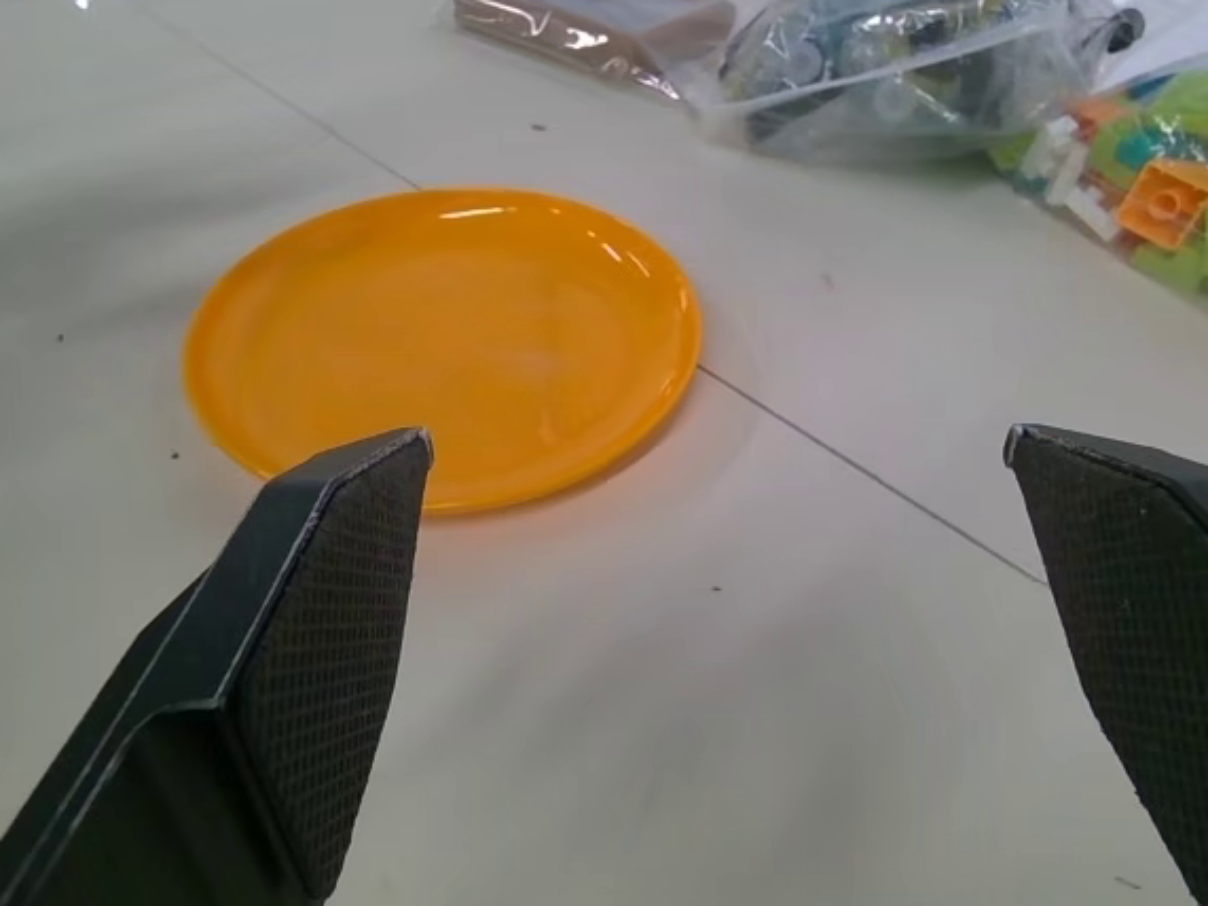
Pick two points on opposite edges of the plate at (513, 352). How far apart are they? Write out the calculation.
Actual size ≈ 20.0 cm
Edge pixels: (182, 352), (701, 352)
Apparent size = 701 - 182 = 519 px
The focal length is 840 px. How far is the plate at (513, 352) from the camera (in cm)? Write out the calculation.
Depth = focal length × actual size / apparent size = 840 × 20.0 / 519 = 32.4 cm
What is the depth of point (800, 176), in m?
0.49
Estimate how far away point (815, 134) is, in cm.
45.0
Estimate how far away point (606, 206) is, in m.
0.45
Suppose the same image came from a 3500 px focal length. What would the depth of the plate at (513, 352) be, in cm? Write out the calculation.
Depth = focal length × actual size / apparent size = 3500 × 20.0 / 519 = 134.9 cm
